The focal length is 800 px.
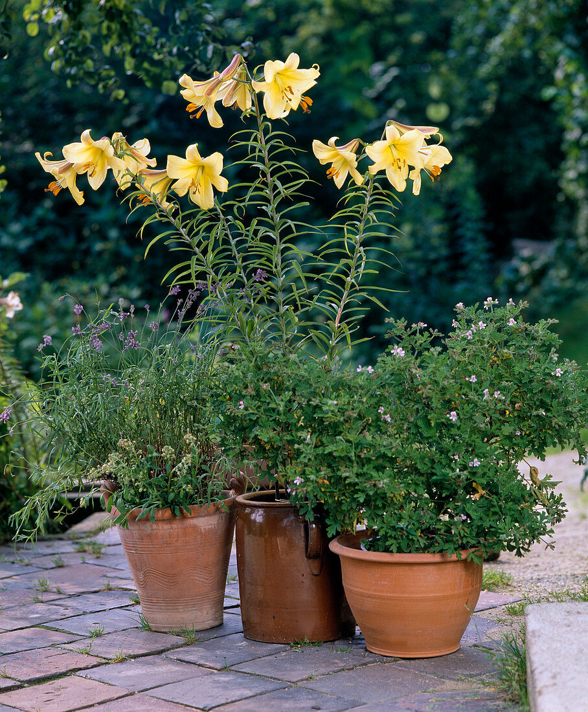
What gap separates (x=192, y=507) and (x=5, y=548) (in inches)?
73.4

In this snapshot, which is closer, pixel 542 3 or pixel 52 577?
pixel 52 577

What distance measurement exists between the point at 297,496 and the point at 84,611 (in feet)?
3.64

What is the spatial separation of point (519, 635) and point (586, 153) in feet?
23.2

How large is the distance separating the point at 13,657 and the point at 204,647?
2.01ft

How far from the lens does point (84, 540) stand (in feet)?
14.1

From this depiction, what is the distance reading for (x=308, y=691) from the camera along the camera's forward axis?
2.24 metres

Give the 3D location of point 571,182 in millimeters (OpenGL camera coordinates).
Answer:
(3081, 1930, -8930)

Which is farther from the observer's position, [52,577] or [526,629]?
[52,577]

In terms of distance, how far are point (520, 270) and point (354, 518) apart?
27.6 ft

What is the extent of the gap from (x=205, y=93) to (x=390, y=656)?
1.86m

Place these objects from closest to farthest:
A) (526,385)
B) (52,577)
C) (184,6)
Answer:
(526,385), (52,577), (184,6)

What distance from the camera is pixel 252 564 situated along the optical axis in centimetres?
272

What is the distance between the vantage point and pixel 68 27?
425cm

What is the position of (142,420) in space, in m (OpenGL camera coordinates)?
(-0.54, -0.23, -2.87)

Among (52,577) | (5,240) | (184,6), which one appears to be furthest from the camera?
(5,240)

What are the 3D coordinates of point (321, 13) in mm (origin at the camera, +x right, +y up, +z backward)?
(338, 4209, -9891)

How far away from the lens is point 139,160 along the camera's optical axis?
269cm

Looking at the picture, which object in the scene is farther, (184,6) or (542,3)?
(542,3)

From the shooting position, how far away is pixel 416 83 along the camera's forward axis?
1023cm

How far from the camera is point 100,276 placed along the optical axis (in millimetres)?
7512

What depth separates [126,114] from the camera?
26.3 ft

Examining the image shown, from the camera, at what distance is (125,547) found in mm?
2842
